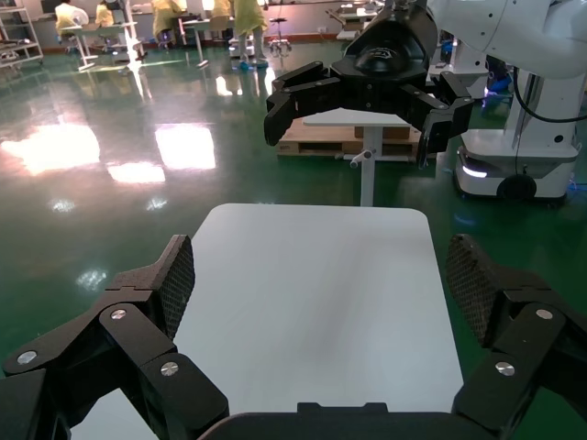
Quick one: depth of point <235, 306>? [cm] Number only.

77.6

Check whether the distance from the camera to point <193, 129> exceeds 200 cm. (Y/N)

Y.

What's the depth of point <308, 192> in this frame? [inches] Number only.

117.5

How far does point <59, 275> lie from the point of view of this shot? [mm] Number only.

2188

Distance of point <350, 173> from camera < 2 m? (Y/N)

N.

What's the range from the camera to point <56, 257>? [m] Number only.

2.315

